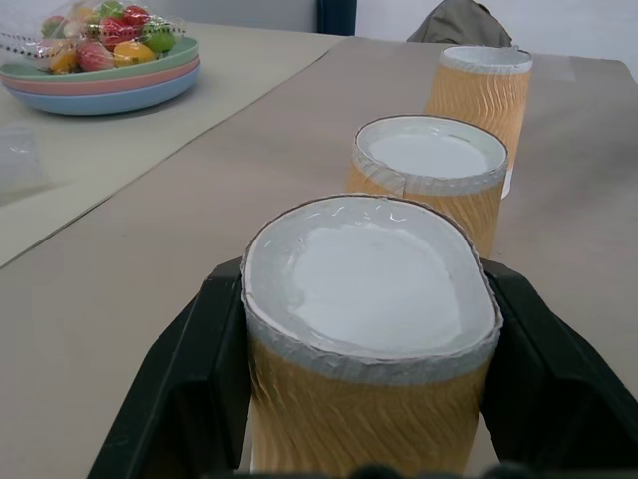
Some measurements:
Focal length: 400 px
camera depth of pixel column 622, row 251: 22.0 cm
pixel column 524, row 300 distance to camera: 7.3 cm
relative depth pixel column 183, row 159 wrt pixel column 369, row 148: 16.8 cm
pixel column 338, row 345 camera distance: 6.4 cm
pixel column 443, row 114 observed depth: 24.1 cm
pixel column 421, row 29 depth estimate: 112.5 cm
